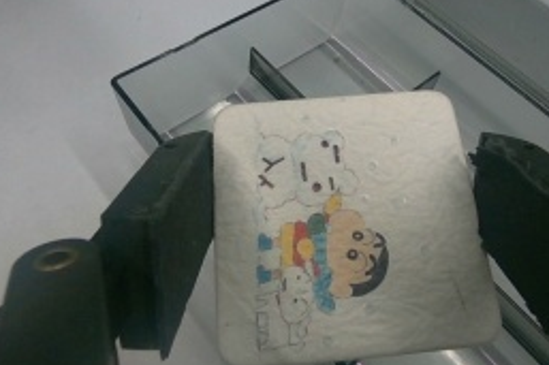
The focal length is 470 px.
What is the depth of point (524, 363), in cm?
16.6
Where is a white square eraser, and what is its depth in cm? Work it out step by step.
Location: (353, 276)
Opposite edges: (340, 98), (361, 358)
Apparent size = √((361 − 340)² + (358 − 98)²) = 261 px
Actual size ≈ 5.0 cm
Depth = focal length × actual size ÷ apparent size = 470 × 5.0 ÷ 261 = 9.0 cm
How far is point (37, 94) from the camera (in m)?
0.208
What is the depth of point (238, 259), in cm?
8.7
